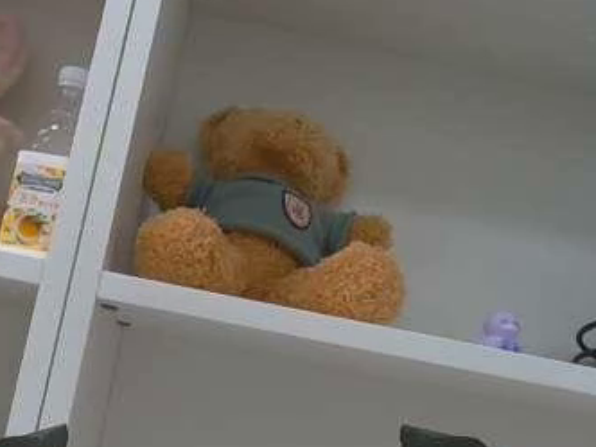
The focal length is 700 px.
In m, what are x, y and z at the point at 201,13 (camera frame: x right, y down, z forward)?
(-0.103, -0.222, 0.757)

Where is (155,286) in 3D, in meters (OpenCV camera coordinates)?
(-0.094, 0.041, 0.454)

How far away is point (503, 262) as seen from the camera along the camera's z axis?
2.481 ft

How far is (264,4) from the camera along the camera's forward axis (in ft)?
2.394

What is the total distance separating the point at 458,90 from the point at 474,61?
0.106ft

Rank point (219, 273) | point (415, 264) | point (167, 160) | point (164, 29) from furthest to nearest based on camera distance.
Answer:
point (415, 264) > point (167, 160) > point (164, 29) > point (219, 273)

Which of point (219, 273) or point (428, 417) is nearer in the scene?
point (219, 273)

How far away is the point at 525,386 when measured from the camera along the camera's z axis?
0.511 m

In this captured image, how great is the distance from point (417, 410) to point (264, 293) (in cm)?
23.6

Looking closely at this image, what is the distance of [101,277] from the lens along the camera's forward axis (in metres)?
0.451

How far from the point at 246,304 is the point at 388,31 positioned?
1.303 ft

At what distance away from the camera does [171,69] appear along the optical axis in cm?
66.5

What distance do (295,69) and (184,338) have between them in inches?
12.16

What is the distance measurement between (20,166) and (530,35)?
496mm

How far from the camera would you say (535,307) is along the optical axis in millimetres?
751

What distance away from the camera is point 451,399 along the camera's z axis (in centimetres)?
71.0

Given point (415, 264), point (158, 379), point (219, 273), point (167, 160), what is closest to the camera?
point (219, 273)

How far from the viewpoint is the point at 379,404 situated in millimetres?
699

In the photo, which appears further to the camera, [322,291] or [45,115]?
[45,115]

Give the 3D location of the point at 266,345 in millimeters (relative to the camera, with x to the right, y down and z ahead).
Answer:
(-26, 100, 570)

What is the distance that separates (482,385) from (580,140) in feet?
1.167

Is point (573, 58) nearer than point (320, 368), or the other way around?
point (320, 368)

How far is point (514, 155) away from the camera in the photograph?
78.4 cm
